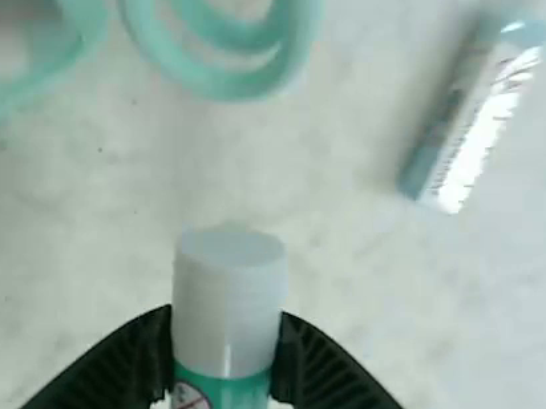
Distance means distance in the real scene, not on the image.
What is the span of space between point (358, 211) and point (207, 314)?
90mm

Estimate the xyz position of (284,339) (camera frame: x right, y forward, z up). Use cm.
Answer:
(0.3, 12.5, -2.8)

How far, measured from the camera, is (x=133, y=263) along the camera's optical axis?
190mm

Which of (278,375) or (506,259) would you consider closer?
(278,375)

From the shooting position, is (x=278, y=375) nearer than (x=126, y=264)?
Yes

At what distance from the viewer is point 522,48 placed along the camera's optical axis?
0.184m

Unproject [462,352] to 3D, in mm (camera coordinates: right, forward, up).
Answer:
(67, 214, -52)

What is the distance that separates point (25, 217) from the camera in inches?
7.15

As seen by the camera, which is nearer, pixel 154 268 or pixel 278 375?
pixel 278 375

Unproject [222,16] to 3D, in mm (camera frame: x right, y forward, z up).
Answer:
(-14, 173, 53)

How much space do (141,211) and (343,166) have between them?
65 millimetres

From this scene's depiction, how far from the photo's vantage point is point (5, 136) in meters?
0.174

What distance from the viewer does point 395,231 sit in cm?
19.9

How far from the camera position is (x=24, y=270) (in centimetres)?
18.6

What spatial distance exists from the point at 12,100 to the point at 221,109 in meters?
0.061

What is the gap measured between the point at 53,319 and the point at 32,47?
85 millimetres

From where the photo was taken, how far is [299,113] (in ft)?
0.603

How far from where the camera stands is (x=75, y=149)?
17.8cm

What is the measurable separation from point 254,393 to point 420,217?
98 mm

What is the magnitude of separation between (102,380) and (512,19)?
0.503 feet

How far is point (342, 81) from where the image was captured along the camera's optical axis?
0.183 m
